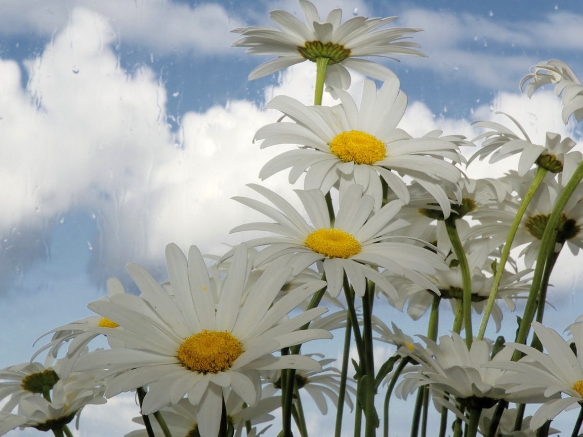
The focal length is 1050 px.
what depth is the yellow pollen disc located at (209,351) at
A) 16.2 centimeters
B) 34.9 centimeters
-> B
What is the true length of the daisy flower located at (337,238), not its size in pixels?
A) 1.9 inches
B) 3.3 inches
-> B
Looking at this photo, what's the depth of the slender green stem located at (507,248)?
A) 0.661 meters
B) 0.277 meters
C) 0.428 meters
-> C
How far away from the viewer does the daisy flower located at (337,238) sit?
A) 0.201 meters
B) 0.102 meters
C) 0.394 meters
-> C
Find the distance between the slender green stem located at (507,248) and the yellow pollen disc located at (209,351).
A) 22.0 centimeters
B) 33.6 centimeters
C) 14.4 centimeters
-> C
